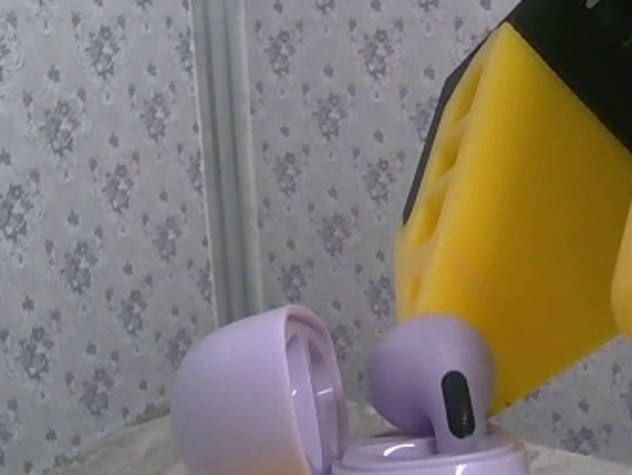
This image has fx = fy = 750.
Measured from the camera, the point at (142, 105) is 31.1 in away.
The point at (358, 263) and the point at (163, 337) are 9.0 in apart.
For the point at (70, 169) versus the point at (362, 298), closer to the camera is the point at (70, 169).
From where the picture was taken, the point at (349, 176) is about 31.8 in away.
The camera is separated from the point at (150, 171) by 31.8 in.
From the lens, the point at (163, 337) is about 33.3 in away.
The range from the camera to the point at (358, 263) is 32.6 in.
